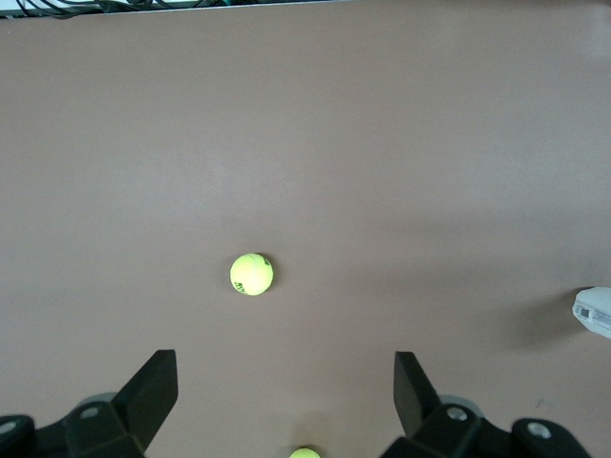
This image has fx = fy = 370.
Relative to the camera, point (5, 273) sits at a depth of 65.6 cm.
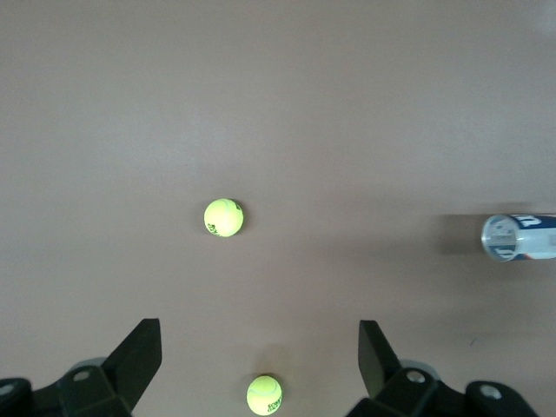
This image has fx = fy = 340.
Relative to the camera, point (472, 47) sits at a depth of 58.8 cm.
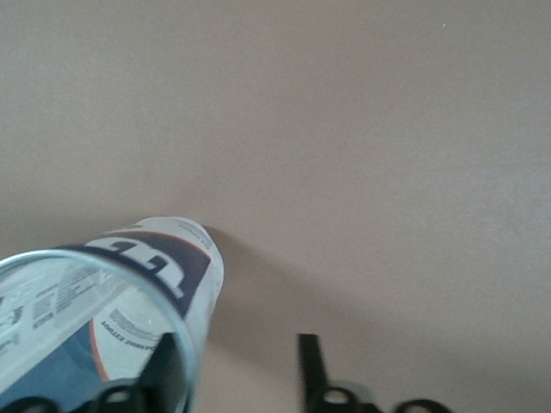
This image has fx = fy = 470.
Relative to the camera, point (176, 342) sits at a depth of 15.4 cm.
